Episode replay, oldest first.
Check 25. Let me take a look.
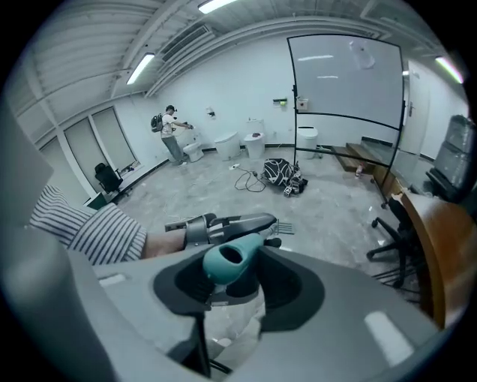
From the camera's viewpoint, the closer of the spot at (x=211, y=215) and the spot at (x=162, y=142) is the spot at (x=211, y=215).
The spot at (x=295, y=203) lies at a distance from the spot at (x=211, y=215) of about 115cm.
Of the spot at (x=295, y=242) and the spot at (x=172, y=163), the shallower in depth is the spot at (x=295, y=242).
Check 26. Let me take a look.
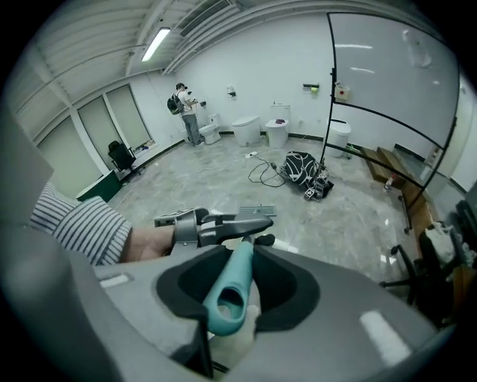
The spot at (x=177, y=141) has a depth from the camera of 358cm.
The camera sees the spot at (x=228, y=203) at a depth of 117cm.
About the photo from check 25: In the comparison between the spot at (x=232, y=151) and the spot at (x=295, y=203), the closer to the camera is the spot at (x=295, y=203).
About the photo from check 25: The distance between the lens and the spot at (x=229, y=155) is 246cm.
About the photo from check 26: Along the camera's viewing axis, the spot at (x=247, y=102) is 224cm out.
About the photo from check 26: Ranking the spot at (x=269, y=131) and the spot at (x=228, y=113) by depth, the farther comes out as the spot at (x=228, y=113).
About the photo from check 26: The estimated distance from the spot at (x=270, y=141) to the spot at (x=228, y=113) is 166cm.
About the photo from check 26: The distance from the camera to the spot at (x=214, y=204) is 120cm.
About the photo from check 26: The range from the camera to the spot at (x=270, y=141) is 193cm.
